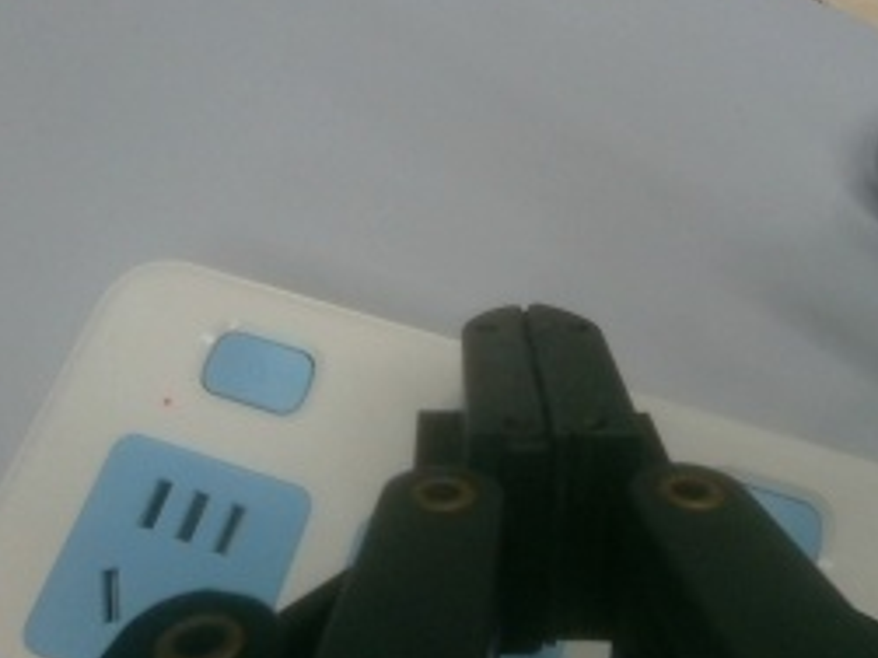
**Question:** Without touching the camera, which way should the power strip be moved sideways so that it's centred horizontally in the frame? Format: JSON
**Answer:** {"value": "right"}

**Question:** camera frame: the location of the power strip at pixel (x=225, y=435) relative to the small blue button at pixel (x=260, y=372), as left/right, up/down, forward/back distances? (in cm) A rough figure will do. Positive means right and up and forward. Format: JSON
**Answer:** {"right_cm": 0, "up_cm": -1, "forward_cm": 0}

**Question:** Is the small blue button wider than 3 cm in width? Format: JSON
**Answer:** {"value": false}

